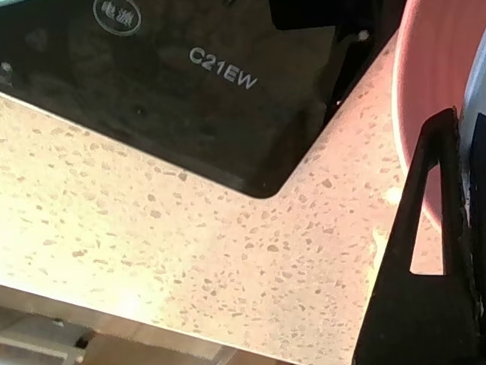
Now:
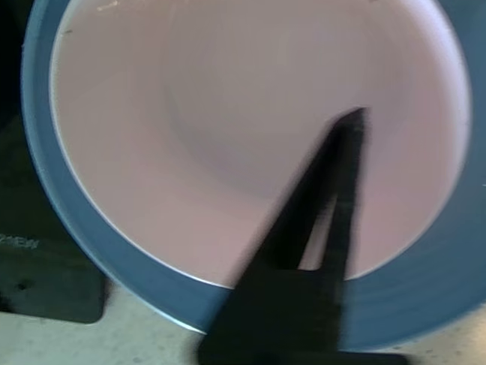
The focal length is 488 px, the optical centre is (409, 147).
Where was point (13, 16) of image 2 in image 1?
out of view
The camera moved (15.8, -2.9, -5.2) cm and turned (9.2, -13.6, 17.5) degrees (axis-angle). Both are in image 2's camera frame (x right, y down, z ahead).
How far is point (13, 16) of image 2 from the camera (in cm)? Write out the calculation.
Same point in image 1: out of view, so can't triangulate
Depth by eye ~ 18.4 cm
